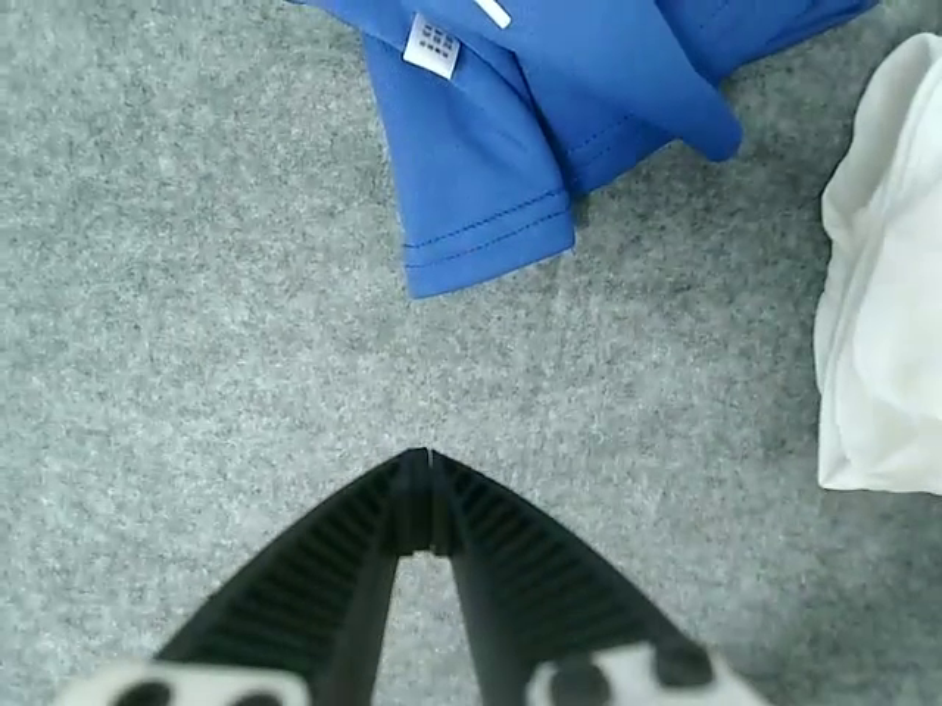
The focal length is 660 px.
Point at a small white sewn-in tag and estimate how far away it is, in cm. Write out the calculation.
Location: (433, 47)
Edges: (409, 36), (457, 56)
Size in the image = √((457 - 409)² + (56 - 36)²) = 52 px
Actual size ≈ 1.3 cm
Depth = focal length · actual size / size in the image = 660 · 1.3 / 52 = 16.5 cm
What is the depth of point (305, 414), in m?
0.241
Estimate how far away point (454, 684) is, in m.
0.258
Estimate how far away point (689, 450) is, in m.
0.232
